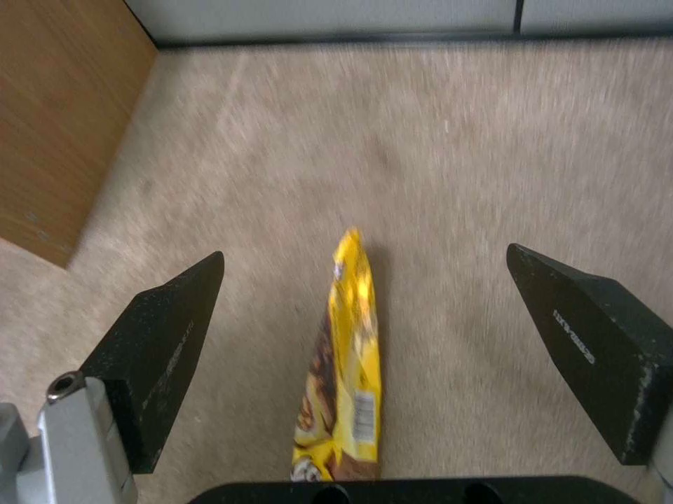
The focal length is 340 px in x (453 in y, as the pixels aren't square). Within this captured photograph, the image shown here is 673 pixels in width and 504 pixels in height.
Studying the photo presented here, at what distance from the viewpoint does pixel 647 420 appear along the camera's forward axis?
7.2cm

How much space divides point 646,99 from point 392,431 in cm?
35.3

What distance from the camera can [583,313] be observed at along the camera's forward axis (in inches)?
3.40

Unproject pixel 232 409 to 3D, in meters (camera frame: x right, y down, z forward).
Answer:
(-0.112, 0.126, 0.360)

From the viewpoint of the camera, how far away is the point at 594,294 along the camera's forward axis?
0.280ft

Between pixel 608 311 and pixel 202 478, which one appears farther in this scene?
pixel 202 478

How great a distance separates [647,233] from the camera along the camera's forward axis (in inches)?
11.84

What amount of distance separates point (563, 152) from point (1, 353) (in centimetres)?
73.1

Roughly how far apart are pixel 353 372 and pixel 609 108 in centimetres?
32.8

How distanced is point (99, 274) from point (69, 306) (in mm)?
52

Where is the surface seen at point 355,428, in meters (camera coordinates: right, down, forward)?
(0.015, 0.113, 0.291)

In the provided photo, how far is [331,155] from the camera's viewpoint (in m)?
0.43

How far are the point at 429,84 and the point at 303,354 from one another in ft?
0.94

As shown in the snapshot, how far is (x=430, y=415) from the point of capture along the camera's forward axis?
0.30m

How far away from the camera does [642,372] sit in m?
0.07

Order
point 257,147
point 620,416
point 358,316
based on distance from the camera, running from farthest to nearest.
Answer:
point 257,147
point 358,316
point 620,416

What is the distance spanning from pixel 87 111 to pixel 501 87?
1.867 ft

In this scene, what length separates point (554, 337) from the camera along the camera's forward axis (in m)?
0.10

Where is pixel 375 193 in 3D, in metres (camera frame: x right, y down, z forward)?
(0.043, -0.051, 0.393)

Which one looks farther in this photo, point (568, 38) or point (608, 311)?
point (568, 38)

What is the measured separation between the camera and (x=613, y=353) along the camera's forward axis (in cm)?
7.7

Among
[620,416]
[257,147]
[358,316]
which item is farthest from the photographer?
[257,147]
